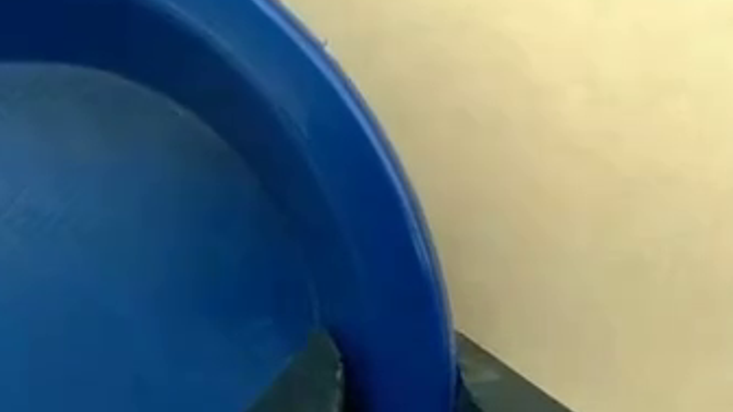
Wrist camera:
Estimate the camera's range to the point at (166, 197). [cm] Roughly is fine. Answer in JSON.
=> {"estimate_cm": 11}
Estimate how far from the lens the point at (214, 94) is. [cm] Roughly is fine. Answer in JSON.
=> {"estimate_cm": 10}
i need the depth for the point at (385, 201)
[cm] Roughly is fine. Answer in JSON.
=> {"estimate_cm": 9}
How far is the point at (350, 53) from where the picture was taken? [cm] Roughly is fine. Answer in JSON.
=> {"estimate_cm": 11}
